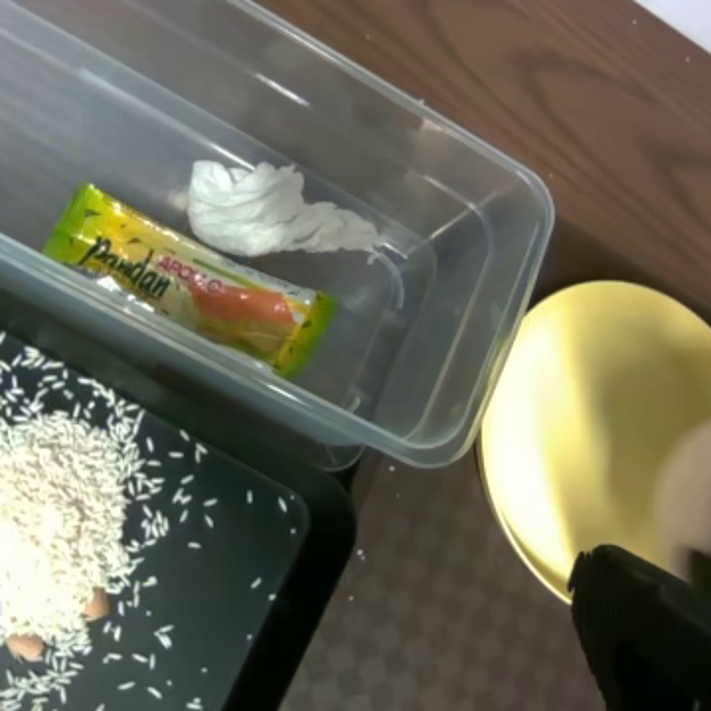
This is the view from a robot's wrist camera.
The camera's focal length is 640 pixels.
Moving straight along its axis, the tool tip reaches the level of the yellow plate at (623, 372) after 10.3 inches.
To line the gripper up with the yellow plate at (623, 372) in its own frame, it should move 7.9 inches to the right and 4.0 inches down.
